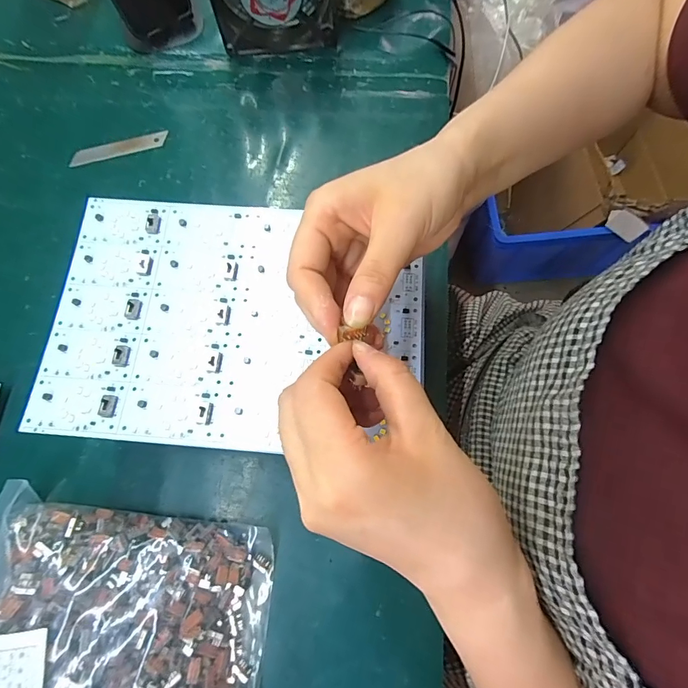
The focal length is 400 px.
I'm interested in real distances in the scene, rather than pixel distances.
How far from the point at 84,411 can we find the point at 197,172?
0.861 feet

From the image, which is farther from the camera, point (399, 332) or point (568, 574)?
point (399, 332)

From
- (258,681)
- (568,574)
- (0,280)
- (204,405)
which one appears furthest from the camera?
(0,280)

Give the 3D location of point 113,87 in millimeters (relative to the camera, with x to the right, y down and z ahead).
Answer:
(-247, -275, 434)

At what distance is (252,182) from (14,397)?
0.926ft

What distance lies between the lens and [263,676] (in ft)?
0.92

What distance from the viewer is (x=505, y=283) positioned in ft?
3.50

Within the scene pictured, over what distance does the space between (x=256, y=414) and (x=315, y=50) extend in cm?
41.2

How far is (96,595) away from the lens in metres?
0.26

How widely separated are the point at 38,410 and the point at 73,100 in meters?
0.37

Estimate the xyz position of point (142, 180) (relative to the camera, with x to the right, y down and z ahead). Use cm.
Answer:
(-20.0, -16.2, 40.1)

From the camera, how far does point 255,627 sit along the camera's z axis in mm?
286

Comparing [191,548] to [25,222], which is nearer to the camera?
[191,548]

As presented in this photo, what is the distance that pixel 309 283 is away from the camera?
0.627ft

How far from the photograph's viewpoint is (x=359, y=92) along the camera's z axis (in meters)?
0.42

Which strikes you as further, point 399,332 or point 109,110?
point 109,110

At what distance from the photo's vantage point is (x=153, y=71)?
439 mm

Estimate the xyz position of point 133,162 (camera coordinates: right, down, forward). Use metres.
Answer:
(-0.212, -0.183, 0.407)

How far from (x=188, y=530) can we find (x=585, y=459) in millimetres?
256

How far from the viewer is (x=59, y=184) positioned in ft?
1.32

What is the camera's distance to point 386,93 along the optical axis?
0.42m

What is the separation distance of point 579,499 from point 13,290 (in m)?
0.46

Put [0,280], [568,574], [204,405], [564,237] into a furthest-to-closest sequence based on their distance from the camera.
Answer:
[564,237]
[0,280]
[204,405]
[568,574]
